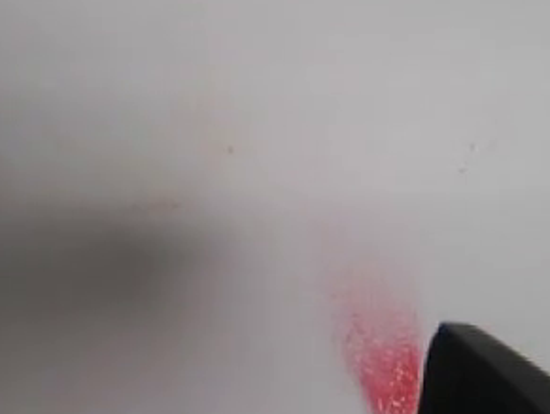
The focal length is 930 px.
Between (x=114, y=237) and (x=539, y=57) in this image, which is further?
(x=539, y=57)

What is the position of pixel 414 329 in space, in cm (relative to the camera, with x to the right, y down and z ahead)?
(2.5, 2.2, 17.6)

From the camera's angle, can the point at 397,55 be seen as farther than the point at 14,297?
Yes

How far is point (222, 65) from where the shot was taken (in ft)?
0.563

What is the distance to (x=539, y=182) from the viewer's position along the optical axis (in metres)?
0.187

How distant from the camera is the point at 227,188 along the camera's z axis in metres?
0.169

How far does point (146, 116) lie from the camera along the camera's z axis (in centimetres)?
16.6

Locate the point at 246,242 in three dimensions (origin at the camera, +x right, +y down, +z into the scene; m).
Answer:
(-0.005, 0.006, 0.168)

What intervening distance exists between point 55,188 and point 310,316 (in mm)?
51

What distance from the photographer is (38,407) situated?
15.4 cm

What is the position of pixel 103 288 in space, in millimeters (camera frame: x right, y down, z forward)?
(-30, 14, 160)

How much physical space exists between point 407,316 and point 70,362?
0.062 m

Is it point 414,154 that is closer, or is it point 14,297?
point 14,297

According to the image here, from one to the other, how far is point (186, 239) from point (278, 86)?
0.034 m

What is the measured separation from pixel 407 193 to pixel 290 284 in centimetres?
2.9

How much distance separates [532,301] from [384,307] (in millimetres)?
29

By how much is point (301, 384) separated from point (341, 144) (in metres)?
0.044

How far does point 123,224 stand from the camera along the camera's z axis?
0.162 meters

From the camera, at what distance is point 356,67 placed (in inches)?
7.06

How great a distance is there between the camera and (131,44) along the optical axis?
6.57 inches

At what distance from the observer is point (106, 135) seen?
0.163 metres
